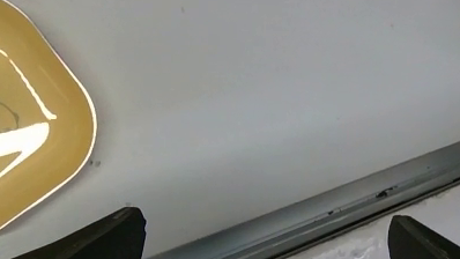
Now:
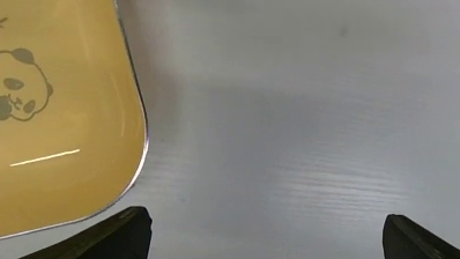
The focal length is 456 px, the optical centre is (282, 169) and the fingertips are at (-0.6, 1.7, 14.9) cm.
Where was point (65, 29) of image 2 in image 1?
[12, 72]
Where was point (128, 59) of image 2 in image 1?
[65, 65]
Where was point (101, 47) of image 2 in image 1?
[43, 70]
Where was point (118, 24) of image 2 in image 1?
[50, 47]
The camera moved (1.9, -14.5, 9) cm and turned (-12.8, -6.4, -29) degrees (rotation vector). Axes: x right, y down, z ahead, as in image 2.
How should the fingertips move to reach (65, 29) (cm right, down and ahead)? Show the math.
Same point in image 1: (12, 72)
Lens distortion: small
Corrected for the turn = (12, 72) rotated by (12.8, 6.4, 29) degrees = (160, -146)
Shift in y = -146 - 29 = -175 px
Pixels from centre = -146 - 169 = -315 px
Depth = (focal length * move down - pixels from centre * move ahead) / shift = (456 * (-14.5) - (-315) * 9) / (-175) = (-6612 - (-2835)) / (-175) = -3777 / (-175) = 21.6 cm
Right of the camera = (x - centre x) * depth / focal length = (65 - 282) * 21.6 / 456 = -10.3 cm
Down from the camera = (y - centre y) * depth / focal length = (29 - 169) * 21.6 / 456 = -6.6 cm
Offset = (right, down, depth) - fingertips = (-10.3, -6.6, 21.6) - (-0.6, 1.7, 14.9) = (-9.7, -8.3, 6.7) cm
Would the fingertips close on that exact spot? no
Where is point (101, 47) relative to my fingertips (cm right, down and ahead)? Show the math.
Same point in image 1: (43, 70)
Lens distortion: small
Corrected for the turn = (43, 70) rotated by (12.8, 6.4, 29) degrees = (189, -134)
Shift in y = -134 - 47 = -181 px
Pixels from centre = -134 - 169 = -303 px
Depth = (focal length * move down - pixels from centre * move ahead) / shift = (456 * (-14.5) - (-303) * 9) / (-181) = (-6612 - (-2727)) / (-181) = -3885 / (-181) = 21.5 cm
Right of the camera = (x - centre x) * depth / focal length = (101 - 282) * 21.5 / 456 = -8.5 cm
Down from the camera = (y - centre y) * depth / focal length = (47 - 169) * 21.5 / 456 = -5.8 cm
Offset = (right, down, depth) - fingertips = (-8.5, -5.8, 21.5) - (-0.6, 1.7, 14.9) = (-7.9, -7.5, 6.6) cm
Would the fingertips close on that exact spot? no
